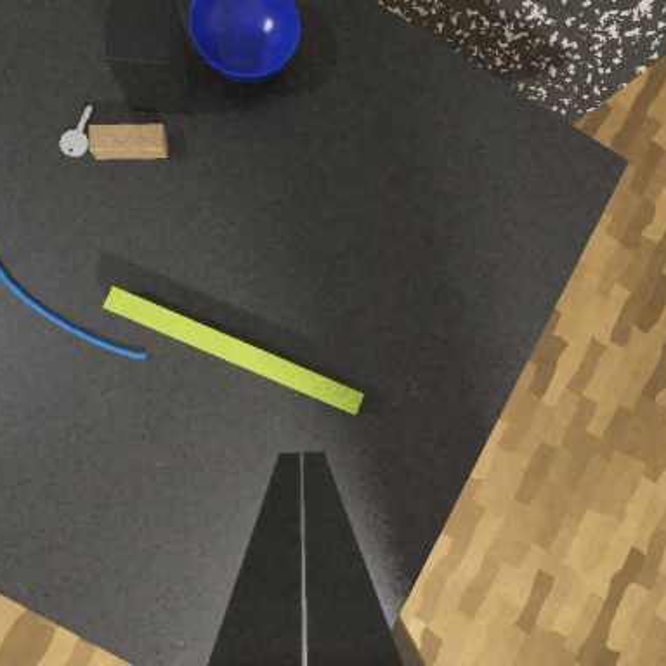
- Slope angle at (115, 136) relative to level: 0°
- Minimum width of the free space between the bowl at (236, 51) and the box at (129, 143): 7 centimetres
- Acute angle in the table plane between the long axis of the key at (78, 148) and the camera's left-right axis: 79°
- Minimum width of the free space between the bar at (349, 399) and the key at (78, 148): 14 centimetres
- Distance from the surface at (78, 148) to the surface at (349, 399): 37 centimetres
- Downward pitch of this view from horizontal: 79°
